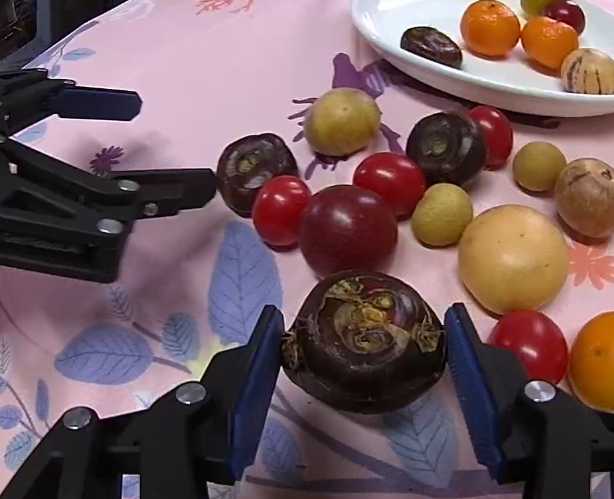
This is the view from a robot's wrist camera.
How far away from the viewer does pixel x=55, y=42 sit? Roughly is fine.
148 cm

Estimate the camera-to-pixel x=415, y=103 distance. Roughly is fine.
24 cm

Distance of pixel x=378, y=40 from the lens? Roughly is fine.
23 cm

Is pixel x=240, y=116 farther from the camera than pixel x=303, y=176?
Yes

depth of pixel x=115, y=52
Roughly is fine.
34 cm

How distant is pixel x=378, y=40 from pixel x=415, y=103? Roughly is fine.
5 cm

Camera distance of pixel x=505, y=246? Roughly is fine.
14 cm

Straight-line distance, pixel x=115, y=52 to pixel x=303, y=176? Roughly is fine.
28 cm

